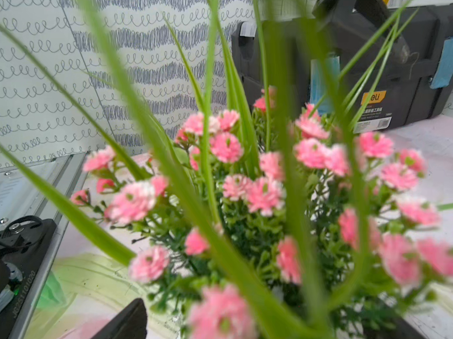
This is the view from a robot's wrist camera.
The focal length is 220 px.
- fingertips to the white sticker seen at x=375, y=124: 40.5 centimeters.
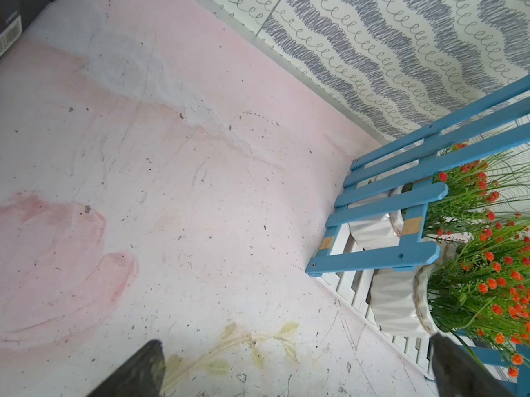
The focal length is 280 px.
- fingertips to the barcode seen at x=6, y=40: 30.1 centimeters.
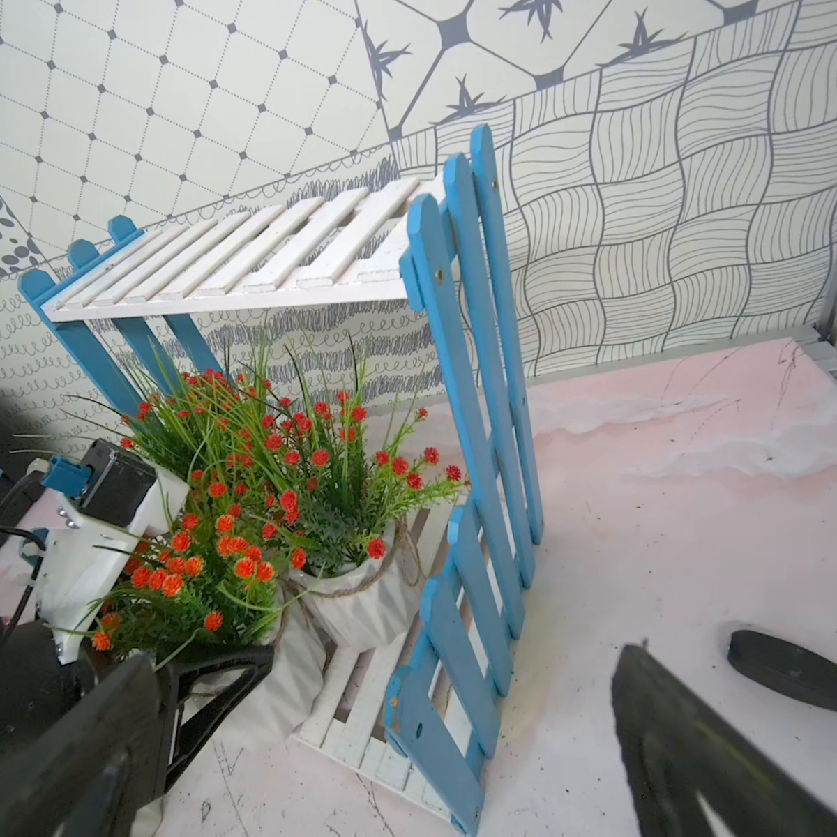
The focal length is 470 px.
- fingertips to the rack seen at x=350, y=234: 18.1 centimeters.
